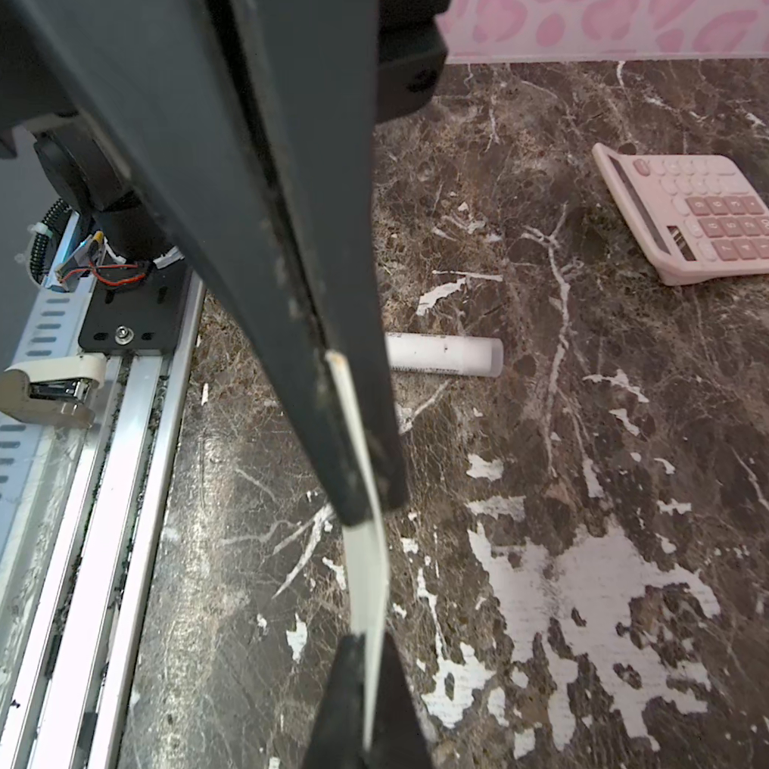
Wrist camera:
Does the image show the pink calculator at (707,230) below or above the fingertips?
Above
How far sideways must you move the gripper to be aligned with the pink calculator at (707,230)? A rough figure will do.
11 in right
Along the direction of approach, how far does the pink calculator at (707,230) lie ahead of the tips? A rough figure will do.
Roughly 13 in
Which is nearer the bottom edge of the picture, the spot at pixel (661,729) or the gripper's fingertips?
The spot at pixel (661,729)
